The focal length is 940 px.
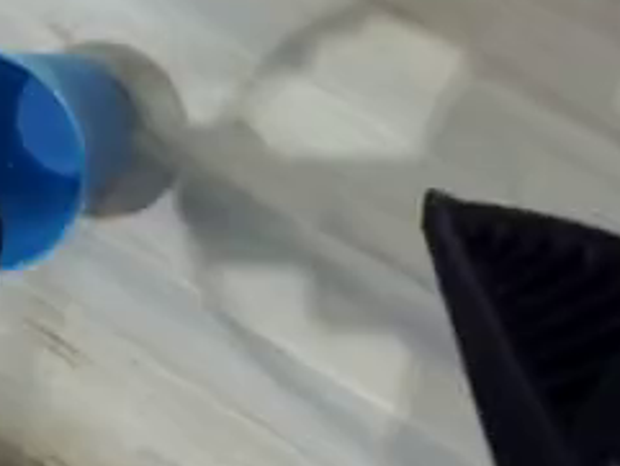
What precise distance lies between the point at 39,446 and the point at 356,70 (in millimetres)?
227

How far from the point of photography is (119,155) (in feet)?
1.25

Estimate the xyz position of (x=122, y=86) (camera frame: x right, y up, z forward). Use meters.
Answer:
(-0.080, 0.062, 0.392)

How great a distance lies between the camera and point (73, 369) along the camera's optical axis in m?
0.43

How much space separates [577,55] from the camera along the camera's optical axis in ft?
1.24

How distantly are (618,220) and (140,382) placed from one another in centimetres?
21.4

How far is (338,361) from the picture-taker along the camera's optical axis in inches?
16.43

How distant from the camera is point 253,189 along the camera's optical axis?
0.40 m

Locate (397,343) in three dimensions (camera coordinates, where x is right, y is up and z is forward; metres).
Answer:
(0.036, -0.046, 0.413)

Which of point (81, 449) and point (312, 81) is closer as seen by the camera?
point (312, 81)

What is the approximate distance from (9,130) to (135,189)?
0.06 metres

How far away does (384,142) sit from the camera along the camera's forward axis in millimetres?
391

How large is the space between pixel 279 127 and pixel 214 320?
91mm

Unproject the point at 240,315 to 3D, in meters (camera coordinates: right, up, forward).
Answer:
(-0.031, -0.036, 0.415)

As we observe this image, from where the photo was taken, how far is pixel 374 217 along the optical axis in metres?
0.40

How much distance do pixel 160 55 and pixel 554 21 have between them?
6.21 inches

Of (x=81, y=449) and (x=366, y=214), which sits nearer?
(x=366, y=214)

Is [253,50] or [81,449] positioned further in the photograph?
[81,449]

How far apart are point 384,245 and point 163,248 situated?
0.10 metres

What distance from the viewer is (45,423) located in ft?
1.43

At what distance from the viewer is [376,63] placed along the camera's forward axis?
0.38 metres
